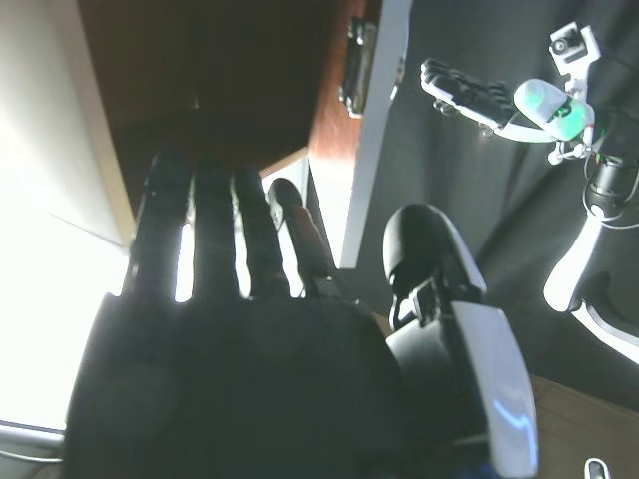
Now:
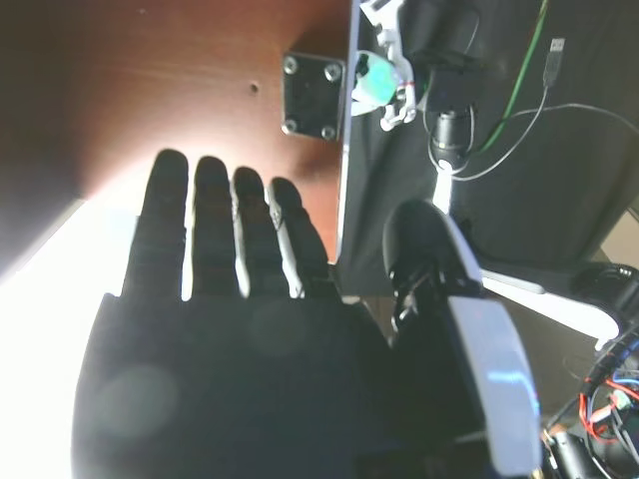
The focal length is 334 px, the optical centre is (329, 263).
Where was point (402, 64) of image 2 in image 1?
[587, 108]
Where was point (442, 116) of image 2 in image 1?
[608, 163]
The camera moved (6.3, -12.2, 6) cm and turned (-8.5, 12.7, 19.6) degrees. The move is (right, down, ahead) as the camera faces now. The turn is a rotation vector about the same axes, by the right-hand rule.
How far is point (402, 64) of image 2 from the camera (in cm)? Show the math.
In image 1: (587, 108)
Lens distortion: too large to triangulate
Estimated depth ≈ 37.7 cm
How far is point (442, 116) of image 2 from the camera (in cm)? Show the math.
In image 1: (608, 163)
Lens distortion: too large to triangulate
Estimated depth ≈ 41.0 cm
